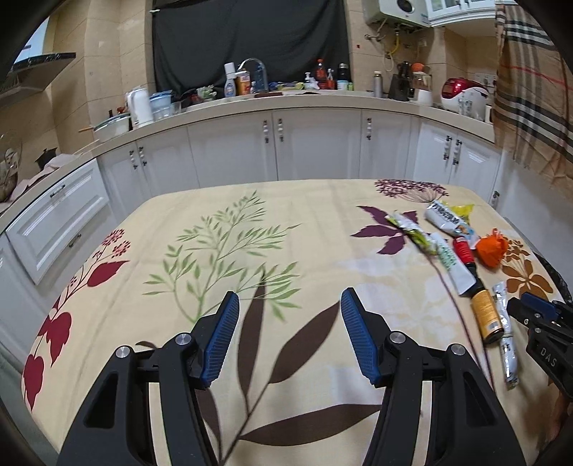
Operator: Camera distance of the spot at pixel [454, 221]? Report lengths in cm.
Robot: Maybe 24.8 cm.
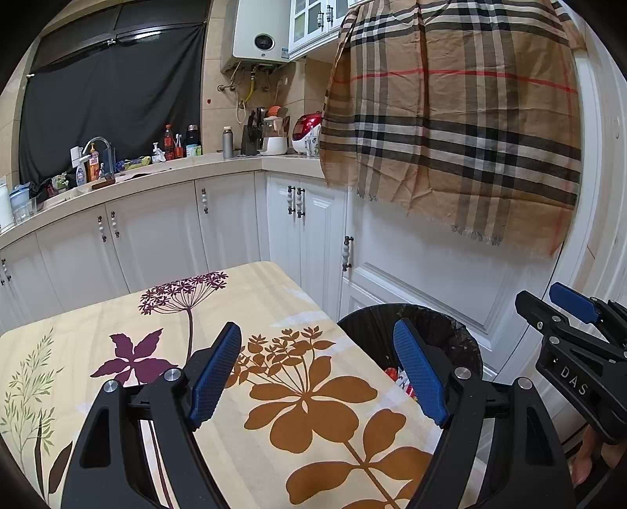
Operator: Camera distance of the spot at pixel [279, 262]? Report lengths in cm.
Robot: Maybe 123.6 cm.
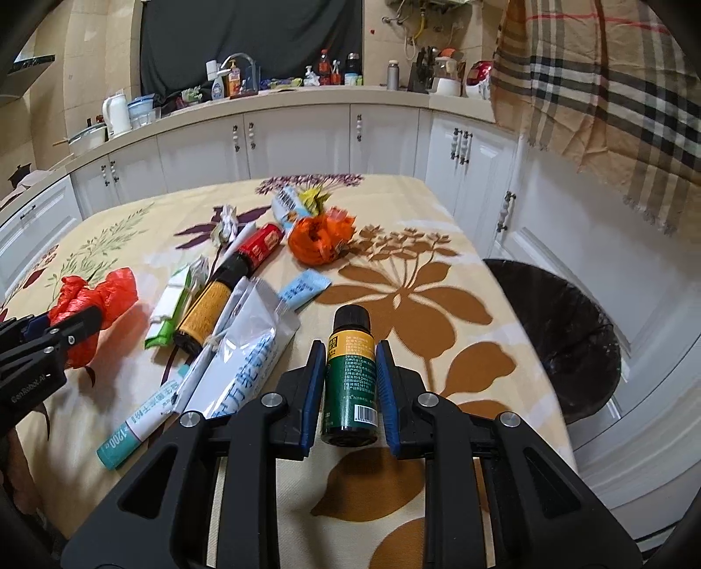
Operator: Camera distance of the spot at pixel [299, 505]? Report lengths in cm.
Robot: Maybe 9.0 cm.
